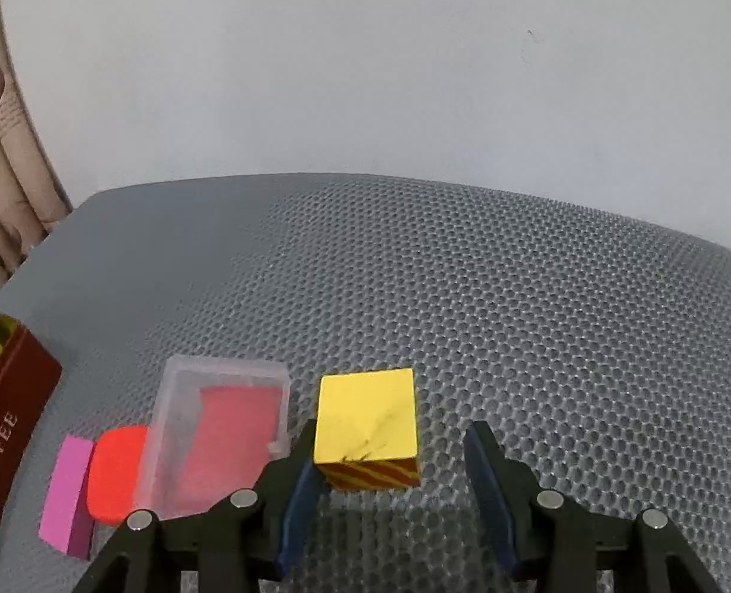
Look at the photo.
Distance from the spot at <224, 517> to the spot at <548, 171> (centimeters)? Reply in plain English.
Measured in 3D, the distance from the spot at <548, 171> to the spot at <224, 517> is 25.5 centimeters.
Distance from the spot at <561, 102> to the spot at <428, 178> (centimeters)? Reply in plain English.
Measured in 3D, the distance from the spot at <428, 178> to the spot at <561, 102> is 11.4 centimeters.
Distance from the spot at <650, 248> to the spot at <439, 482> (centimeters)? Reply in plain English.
Measured in 3D, the distance from the spot at <439, 482> to the spot at <650, 248> is 18.2 centimeters.
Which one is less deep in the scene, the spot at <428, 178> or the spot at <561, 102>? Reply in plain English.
Comparing the spot at <428, 178> with the spot at <561, 102>, the nearer to the camera is the spot at <561, 102>.
